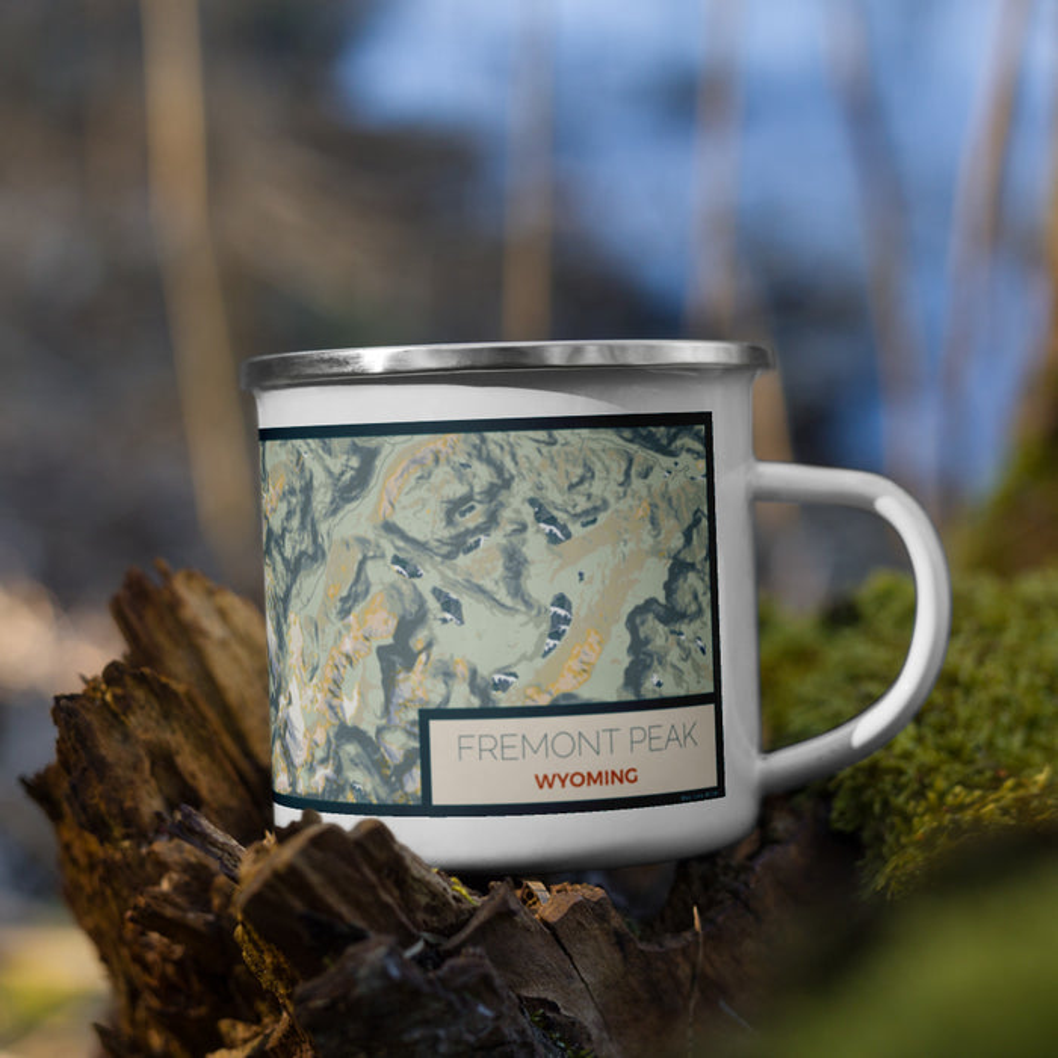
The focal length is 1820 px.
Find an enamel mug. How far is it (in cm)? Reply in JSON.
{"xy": [540, 596], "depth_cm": 28.6}
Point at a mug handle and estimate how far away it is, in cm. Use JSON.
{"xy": [922, 632], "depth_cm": 30.9}
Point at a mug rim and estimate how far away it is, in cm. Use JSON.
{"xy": [494, 361], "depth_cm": 28.1}
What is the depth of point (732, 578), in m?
0.305
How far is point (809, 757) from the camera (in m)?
0.316
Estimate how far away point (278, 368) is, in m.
0.297
